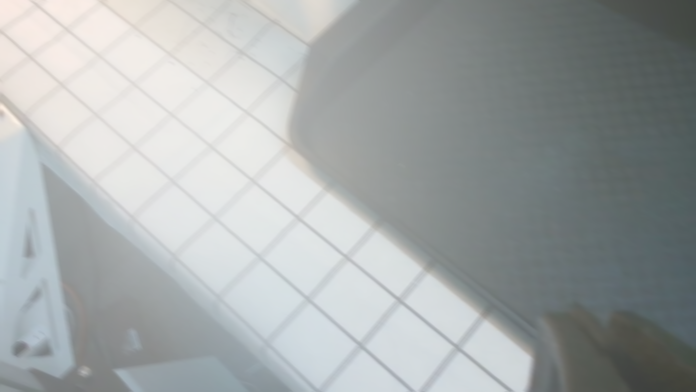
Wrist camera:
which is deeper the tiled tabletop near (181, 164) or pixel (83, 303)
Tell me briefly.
Pixel (83, 303) sits farther back.
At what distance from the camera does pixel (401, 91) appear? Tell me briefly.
That's 0.453 m.
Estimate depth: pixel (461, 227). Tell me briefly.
I'd say 0.407 m.
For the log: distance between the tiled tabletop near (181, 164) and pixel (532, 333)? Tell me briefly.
Just about 0.264 m.
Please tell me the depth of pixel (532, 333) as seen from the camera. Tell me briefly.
It's about 0.370 m away.
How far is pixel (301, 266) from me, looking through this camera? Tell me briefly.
Roughly 0.410 m.
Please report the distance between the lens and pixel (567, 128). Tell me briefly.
Estimated at 0.428 m.
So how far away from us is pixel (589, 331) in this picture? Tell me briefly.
Looks like 0.114 m.
